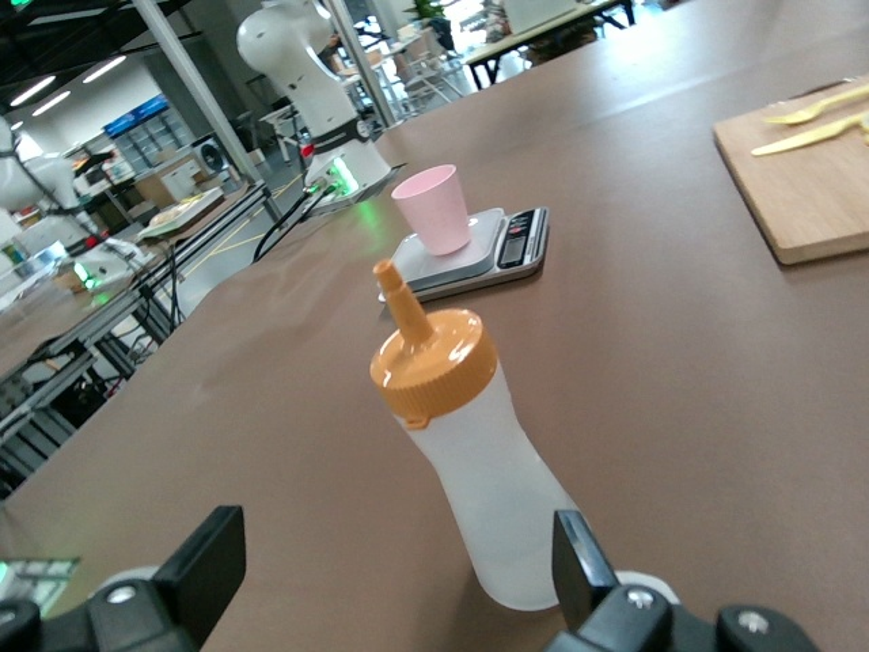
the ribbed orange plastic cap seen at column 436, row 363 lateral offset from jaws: right 1.1 centimetres
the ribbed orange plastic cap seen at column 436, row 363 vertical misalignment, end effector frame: up 4.1 centimetres
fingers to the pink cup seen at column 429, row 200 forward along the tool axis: 41.7 centimetres
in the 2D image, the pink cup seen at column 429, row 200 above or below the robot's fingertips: above
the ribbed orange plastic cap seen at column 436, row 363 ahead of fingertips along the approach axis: 4.7 centimetres
